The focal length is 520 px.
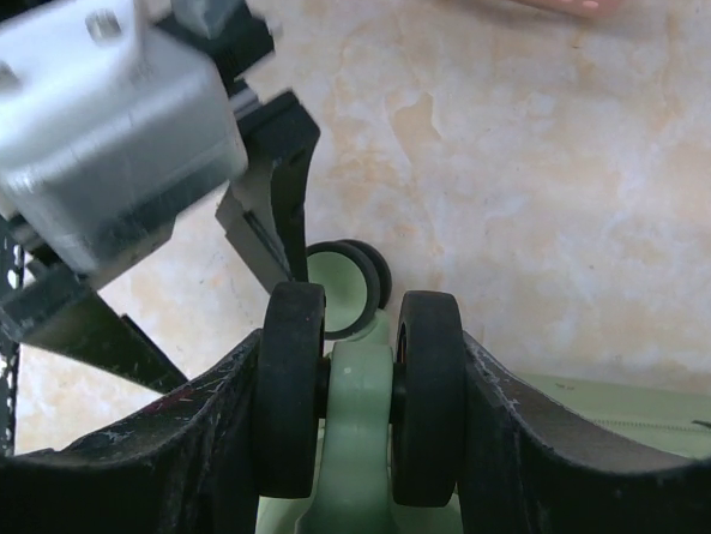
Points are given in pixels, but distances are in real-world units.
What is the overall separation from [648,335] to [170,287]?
1.029 ft

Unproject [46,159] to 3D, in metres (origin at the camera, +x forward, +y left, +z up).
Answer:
(0.085, 0.050, 0.017)

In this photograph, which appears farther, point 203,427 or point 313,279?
point 313,279

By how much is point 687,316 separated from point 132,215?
13.62 inches

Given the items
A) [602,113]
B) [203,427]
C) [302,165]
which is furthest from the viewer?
[602,113]

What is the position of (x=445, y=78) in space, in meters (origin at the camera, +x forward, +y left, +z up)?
(0.320, -0.056, 0.117)

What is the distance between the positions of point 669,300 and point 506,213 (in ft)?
0.40

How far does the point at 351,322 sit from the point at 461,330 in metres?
0.17

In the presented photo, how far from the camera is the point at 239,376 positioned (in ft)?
0.34

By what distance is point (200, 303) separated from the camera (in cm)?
34.3

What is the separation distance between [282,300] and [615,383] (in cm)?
29.4

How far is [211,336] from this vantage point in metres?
0.34

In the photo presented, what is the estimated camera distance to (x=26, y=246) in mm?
140

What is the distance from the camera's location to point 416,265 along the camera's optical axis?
13.11 inches

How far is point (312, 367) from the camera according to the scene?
11.0 centimetres

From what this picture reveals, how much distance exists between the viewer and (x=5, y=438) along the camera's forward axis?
35.8 centimetres

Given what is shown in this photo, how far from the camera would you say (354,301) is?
0.931 feet

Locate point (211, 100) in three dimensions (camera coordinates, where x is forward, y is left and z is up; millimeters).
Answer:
(97, 26, 31)

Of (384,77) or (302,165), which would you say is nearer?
(302,165)

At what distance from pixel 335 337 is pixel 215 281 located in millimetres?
101

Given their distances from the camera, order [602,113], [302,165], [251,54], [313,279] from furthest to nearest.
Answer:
[602,113] → [313,279] → [302,165] → [251,54]

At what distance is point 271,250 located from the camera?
20.9 centimetres
